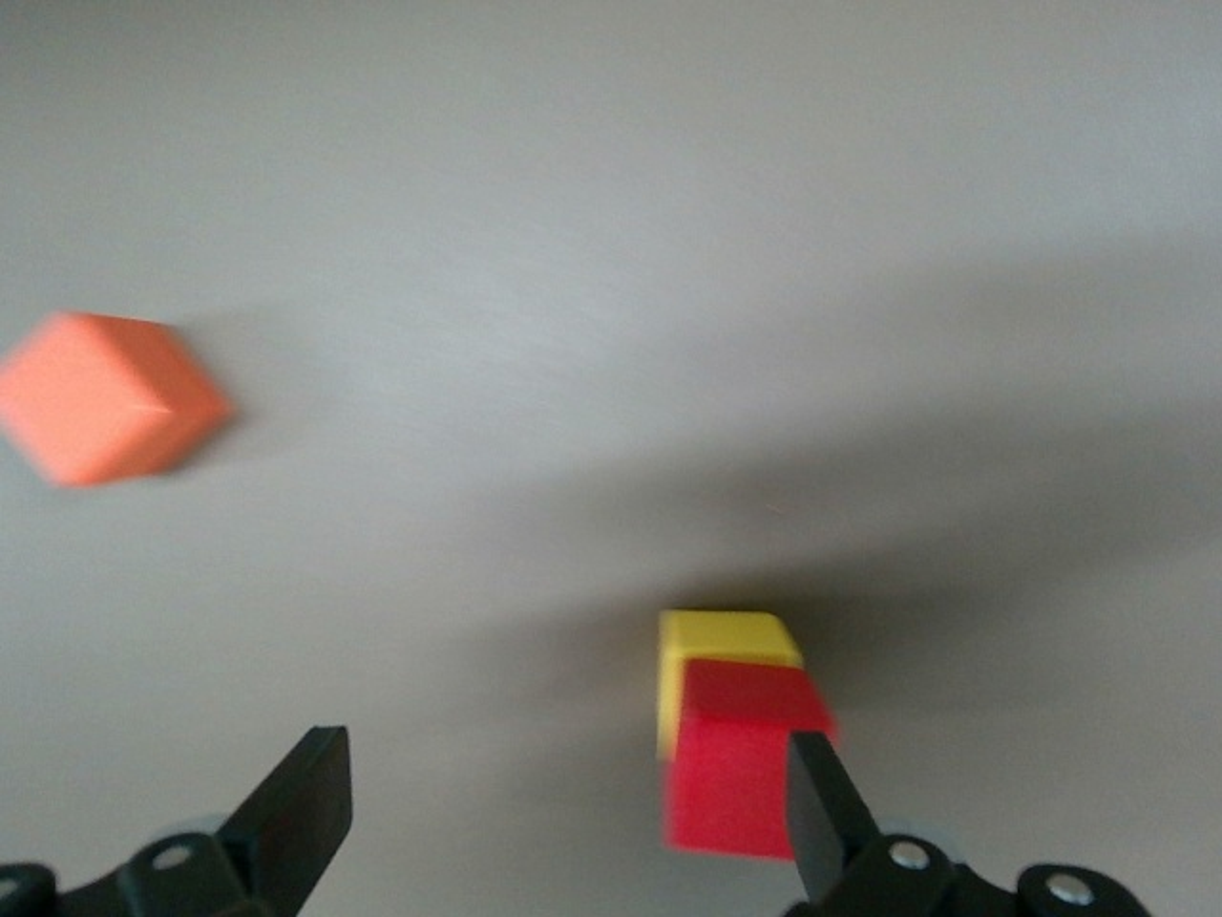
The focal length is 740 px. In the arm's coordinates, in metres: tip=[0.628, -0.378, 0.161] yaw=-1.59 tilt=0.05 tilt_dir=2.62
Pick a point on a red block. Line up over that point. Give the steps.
Red block: at (739, 715)
Spot straight below the gripper: (603, 558)
Gap right in the picture ≈ 0.046 m
Gap up in the picture ≈ -0.025 m
Picture right, in the arm's axes = (cos(yaw), sin(yaw)) = (cos(-1.59), sin(-1.59)) = (-0.019, -1.000)
Picture up, in the arm's axes = (-sin(yaw), cos(yaw)) = (1.000, -0.019)
Move = gap right × picture right + gap up × picture up = 0.046 × (-0.019, -1.000) + (-0.025) × (1.000, -0.019) = (-0.026, -0.046) m
New position = tip + move = (0.628, -0.378) + (-0.026, -0.046) = (0.602, -0.424) m
Distance to move = √((-0.026)² + (-0.046)²) = 0.053 m
Lined up before the move (within 0.02 m)? 0.053 ≥ 0.02, so no
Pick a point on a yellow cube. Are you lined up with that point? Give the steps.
Yellow cube: at (694, 635)
Spot straight below the gripper: (603, 558)
Gap right in the picture ≈ 0.037 m
Gap up in the picture ≈ -0.023 m
Picture right, in the arm's axes = (cos(yaw), sin(yaw)) = (cos(-1.59), sin(-1.59)) = (-0.019, -1.000)
Picture up, in the arm's axes = (-sin(yaw), cos(yaw)) = (1.000, -0.019)
Move = gap right × picture right + gap up × picture up = 0.037 × (-0.019, -1.000) + (-0.023) × (1.000, -0.019) = (-0.024, -0.037) m
New position = tip + move = (0.628, -0.378) + (-0.024, -0.037) = (0.604, -0.415) m
Distance to move = √((-0.024)² + (-0.037)²) = 0.044 m
Lined up (within 0.02 m)? 0.044 ≥ 0.02, so no
